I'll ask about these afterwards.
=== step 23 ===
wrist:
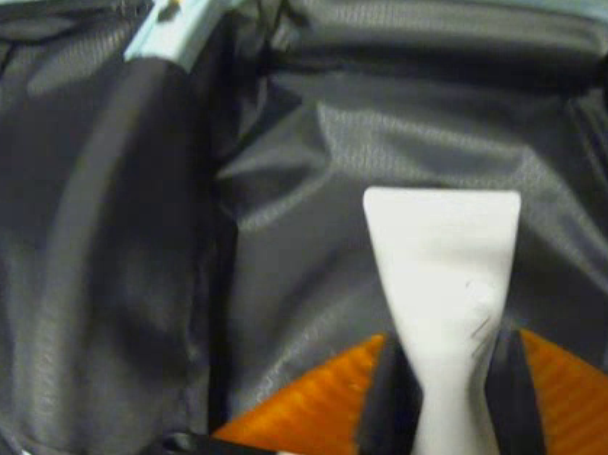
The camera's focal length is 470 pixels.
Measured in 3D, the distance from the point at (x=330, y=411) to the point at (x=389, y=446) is 1.7cm.
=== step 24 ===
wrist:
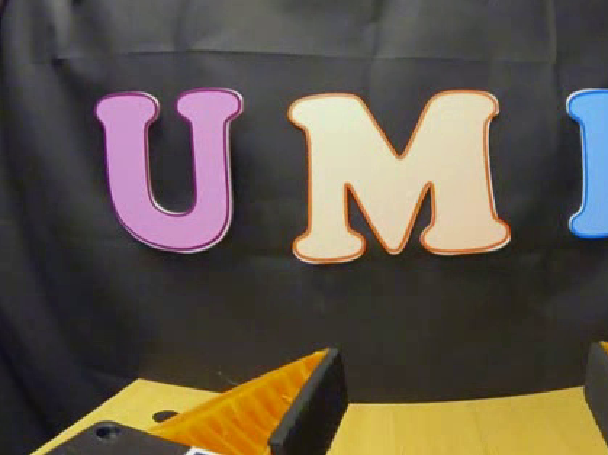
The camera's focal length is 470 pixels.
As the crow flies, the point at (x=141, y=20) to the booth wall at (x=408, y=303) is 73.0cm.
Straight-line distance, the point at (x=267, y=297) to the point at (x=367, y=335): 17.9cm.
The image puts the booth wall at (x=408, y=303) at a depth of 73.4cm.
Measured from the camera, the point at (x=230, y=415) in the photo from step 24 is 10.7cm away.
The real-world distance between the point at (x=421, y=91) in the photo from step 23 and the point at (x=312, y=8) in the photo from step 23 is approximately 6.7cm.
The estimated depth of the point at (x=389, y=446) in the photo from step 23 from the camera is 9.9cm.
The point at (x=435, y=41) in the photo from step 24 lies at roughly 66.3cm from the camera.
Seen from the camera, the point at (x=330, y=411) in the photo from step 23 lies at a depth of 10.3cm.
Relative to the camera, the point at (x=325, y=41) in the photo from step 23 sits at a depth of 19.4cm.
